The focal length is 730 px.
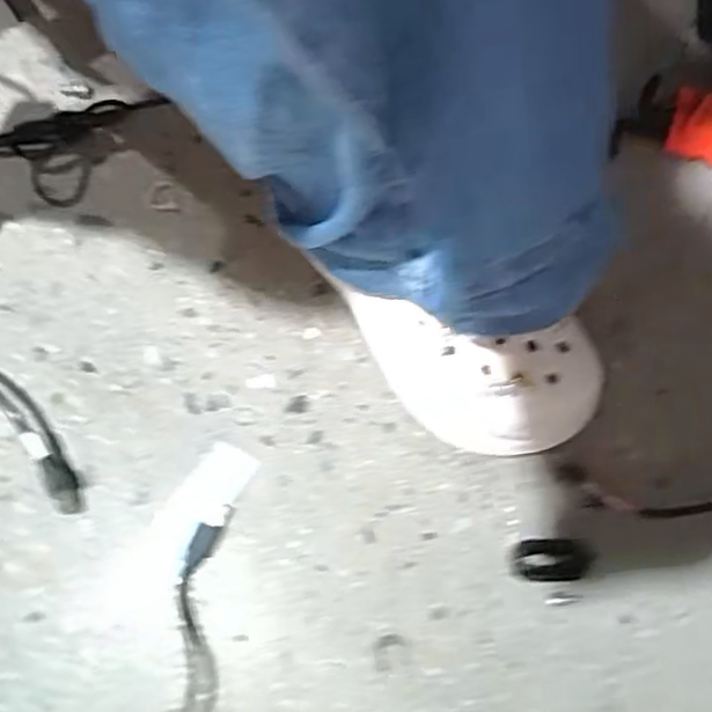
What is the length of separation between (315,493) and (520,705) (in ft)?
0.590

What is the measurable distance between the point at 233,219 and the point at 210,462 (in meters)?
0.175

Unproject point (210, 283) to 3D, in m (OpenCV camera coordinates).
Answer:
(-0.100, -0.052, 0.529)

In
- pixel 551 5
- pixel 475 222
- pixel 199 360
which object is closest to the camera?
pixel 551 5

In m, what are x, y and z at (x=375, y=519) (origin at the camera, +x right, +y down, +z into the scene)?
(0.015, 0.106, 0.482)

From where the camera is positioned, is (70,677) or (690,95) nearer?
(70,677)

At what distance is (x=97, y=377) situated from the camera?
0.516 m

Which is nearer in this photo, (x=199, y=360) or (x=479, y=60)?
(x=479, y=60)

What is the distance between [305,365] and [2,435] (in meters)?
0.204

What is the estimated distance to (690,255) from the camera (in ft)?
1.666

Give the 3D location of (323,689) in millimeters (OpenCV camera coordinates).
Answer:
(-17, 202, 455)

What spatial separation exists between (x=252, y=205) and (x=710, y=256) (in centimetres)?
33.3

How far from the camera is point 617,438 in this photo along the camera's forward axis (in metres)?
0.477

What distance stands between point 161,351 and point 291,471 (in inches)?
4.87

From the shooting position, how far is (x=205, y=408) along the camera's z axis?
0.507 metres

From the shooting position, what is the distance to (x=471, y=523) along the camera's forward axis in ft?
1.547

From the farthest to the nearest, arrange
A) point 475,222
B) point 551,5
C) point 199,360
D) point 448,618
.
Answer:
point 199,360
point 448,618
point 475,222
point 551,5

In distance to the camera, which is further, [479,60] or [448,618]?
[448,618]

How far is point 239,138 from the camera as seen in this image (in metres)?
0.267

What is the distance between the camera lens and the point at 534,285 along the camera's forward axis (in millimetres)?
343

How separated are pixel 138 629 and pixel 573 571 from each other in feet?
0.895

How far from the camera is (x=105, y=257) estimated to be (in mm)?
540

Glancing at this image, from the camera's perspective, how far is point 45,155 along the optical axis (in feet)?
1.848
